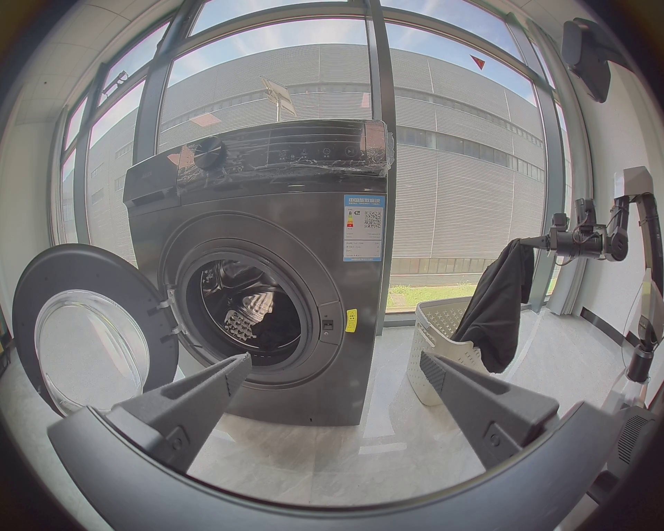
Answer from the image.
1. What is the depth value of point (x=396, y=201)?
0.853 meters
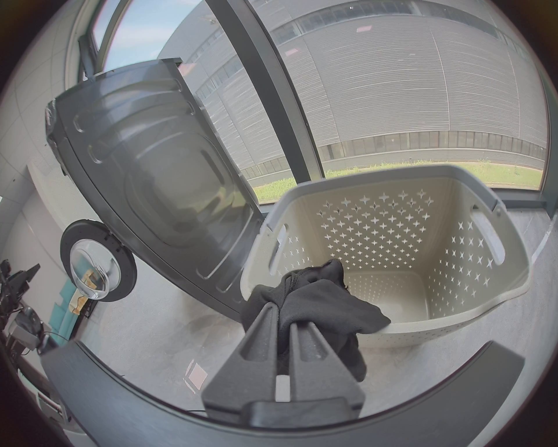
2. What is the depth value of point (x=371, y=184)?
0.263 meters
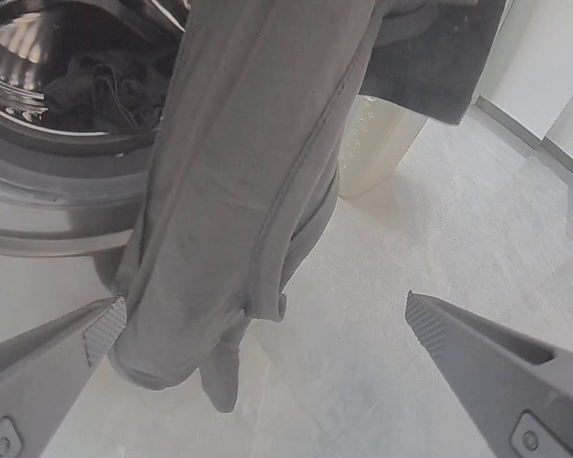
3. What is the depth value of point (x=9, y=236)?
0.191 meters
